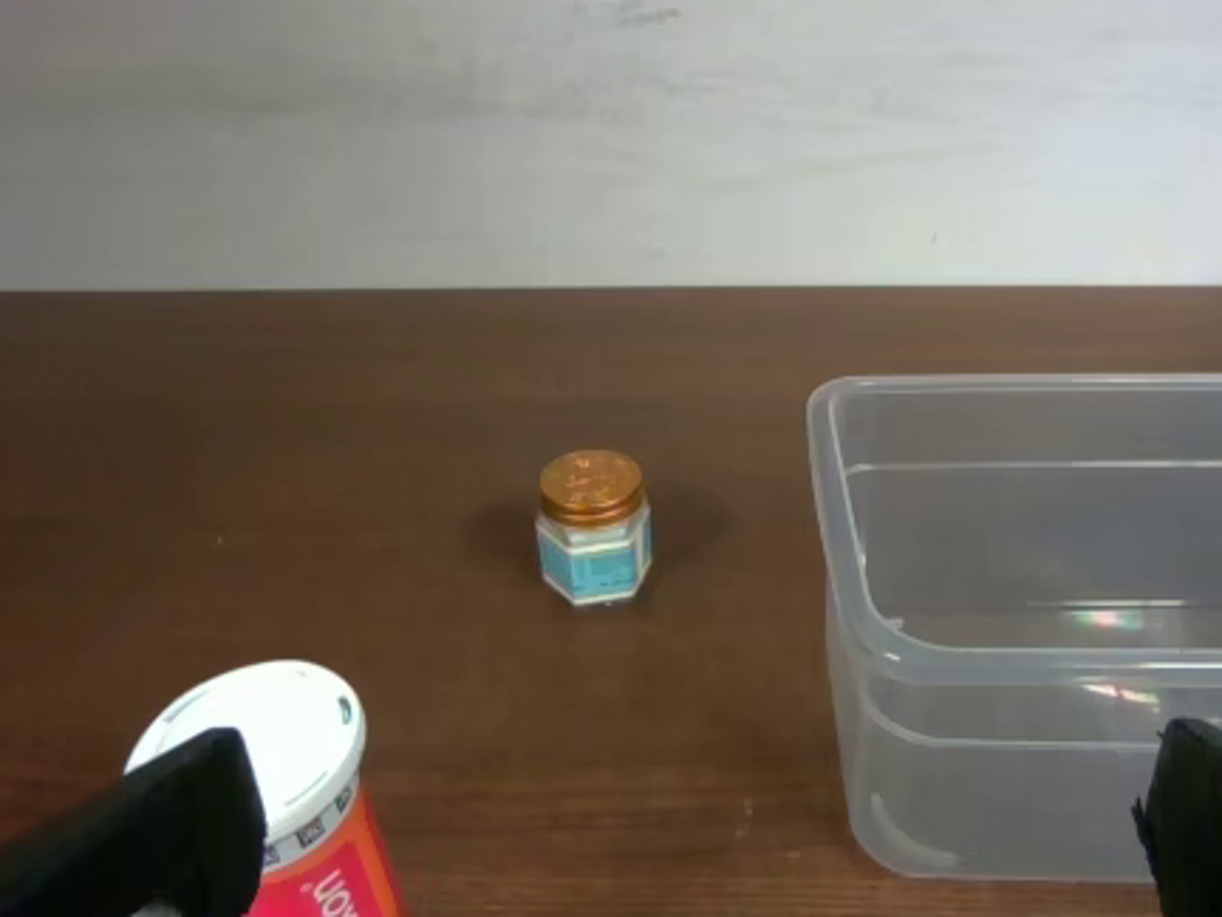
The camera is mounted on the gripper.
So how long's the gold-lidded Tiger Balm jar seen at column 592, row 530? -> approximately 59 mm
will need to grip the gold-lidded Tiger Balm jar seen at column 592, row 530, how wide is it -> approximately 41 mm
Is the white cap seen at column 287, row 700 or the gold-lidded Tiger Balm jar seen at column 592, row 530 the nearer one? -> the white cap
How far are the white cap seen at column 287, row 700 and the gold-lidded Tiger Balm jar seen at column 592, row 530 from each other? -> approximately 180 mm
